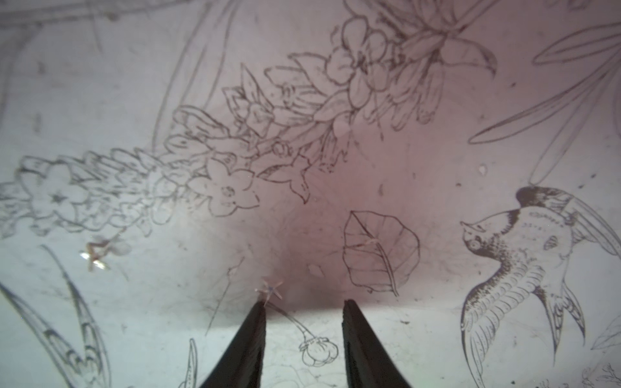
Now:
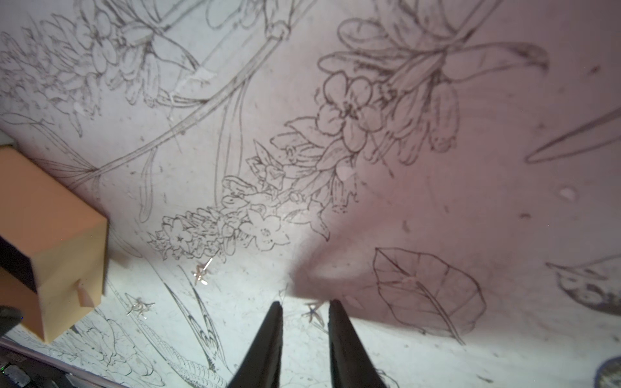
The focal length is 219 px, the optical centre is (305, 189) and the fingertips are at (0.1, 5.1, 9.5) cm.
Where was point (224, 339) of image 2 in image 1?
[117, 353]
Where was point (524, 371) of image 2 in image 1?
[430, 308]
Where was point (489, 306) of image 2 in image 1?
[421, 259]
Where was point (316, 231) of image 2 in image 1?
[295, 192]
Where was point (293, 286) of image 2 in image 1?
[250, 260]
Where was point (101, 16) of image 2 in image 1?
out of view
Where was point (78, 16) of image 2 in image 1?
out of view
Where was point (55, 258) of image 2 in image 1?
out of view
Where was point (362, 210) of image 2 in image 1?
[347, 171]
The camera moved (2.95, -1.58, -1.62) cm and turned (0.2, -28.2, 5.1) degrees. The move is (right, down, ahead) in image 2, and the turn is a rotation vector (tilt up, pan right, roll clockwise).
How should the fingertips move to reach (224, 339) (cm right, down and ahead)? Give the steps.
Match in image 1: (117, 353)
Lens distortion: small
With the camera's turn undone = (117, 353) rotated by (-0.2, 28.2, -5.1) degrees = (267, 328)
Shift in x = 267 - 224 = 43 px
Pixels from centre = 267 - 305 = -38 px
Depth = (focal length × move right - pixels from centre × move ahead) / shift = (219 × 2.95 - (-38) × (-1.62)) / 43 = (646.05 - 61.56) / 43 = 584.49 / 43 = 13.6 cm
Right of the camera ≈ -5.0 cm
Down from the camera ≈ 8.7 cm
From the fingertips = (right, down, depth) - fingertips = (-5.0, 8.7, 13.6) - (0.1, 5.1, 9.5) = (-5.1, 3.6, 4.1) cm
If I closed now, would that point be between the fingertips? no
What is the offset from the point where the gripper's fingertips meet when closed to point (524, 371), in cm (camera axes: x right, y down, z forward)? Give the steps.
Match in image 1: (430, 308)
Lens distortion: small
With the camera's turn undone = (430, 308) rotated by (-0.2, 28.2, -5.1) degrees = (678, 362)
Shift in x = 678 - 524 = 154 px
Pixels from centre = 678 - 305 = 373 px
Depth = (focal length × move right - pixels from centre × move ahead) / shift = (219 × 2.95 - 373 × (-1.62)) / 154 = (646.05 - (-604.26)) / 154 = 1250.31 / 154 = 8.1 cm
Right of the camera ≈ 8.2 cm
Down from the camera ≈ 6.3 cm
From the fingertips = (right, down, depth) - fingertips = (8.2, 6.3, 8.1) - (0.1, 5.1, 9.5) = (8.1, 1.2, -1.4) cm
If I closed now, would that point be between the fingertips? no
